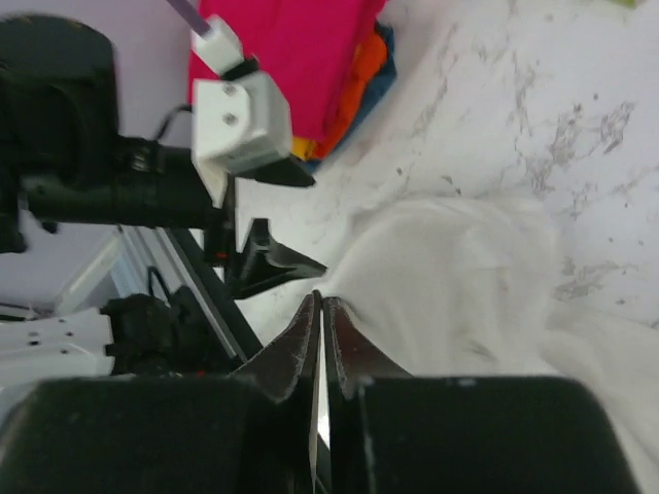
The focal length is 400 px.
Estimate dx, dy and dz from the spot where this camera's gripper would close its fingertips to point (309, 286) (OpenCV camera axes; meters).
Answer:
(-0.021, 0.028, 0.366)

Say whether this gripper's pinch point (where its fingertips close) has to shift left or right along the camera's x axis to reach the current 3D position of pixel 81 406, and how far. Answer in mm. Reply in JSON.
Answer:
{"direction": "left", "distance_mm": 18}

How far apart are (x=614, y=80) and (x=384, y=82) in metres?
0.256

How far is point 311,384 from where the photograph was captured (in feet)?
0.244

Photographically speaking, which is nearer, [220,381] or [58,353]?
[220,381]

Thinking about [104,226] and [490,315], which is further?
[104,226]

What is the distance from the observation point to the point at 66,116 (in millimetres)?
206

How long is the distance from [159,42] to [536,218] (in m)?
0.538

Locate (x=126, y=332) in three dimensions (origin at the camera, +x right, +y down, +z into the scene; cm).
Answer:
(-21.3, 9.0, 42.4)

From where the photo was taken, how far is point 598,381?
35.2 centimetres

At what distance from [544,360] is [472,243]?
0.133 meters

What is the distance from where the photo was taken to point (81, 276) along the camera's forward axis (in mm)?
727

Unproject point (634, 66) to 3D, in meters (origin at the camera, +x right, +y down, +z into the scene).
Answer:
(0.319, -0.189, 0.414)

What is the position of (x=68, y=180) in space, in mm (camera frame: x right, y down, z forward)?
(-154, -40, 236)

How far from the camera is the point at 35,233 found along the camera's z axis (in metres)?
0.629

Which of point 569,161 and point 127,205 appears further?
point 569,161

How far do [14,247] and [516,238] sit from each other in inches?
16.50

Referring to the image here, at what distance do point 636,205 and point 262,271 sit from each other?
35.6 cm

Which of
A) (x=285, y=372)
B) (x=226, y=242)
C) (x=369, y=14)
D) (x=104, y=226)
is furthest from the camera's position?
(x=104, y=226)

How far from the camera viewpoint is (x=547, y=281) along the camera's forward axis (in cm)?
39.1

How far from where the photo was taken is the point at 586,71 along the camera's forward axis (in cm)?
43.4

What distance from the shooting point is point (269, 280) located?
0.314m

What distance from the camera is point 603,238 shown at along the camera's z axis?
15.03 inches

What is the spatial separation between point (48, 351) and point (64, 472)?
43.2 centimetres

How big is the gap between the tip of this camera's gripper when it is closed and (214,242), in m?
0.160

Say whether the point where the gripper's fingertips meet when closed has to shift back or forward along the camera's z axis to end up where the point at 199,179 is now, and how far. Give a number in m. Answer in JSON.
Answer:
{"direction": "forward", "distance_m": 0.114}

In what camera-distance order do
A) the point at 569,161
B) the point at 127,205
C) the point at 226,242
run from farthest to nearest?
the point at 569,161
the point at 226,242
the point at 127,205
